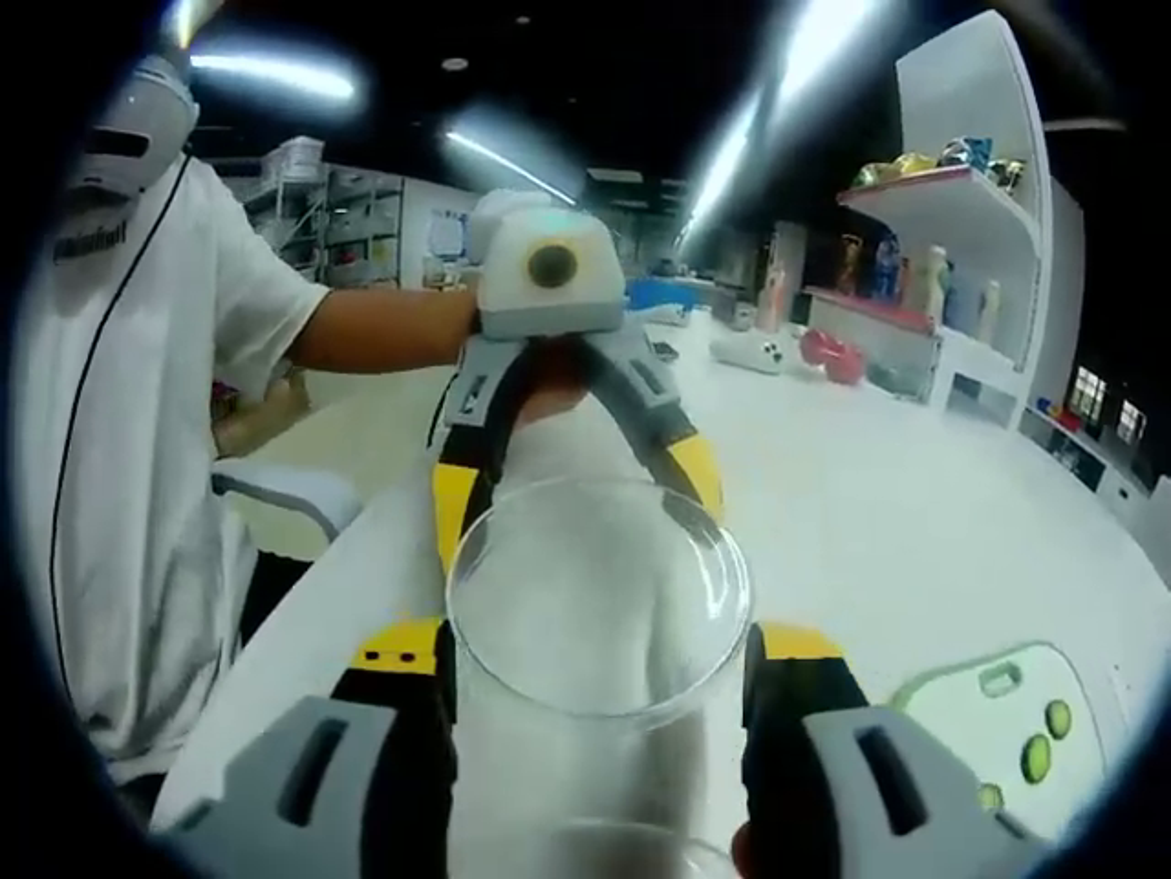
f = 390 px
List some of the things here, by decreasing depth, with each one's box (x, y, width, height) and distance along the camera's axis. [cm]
- blue bottle: [871, 234, 29, 70], 69.3 cm
- red dumbbell: [800, 330, 65, 55], 55.4 cm

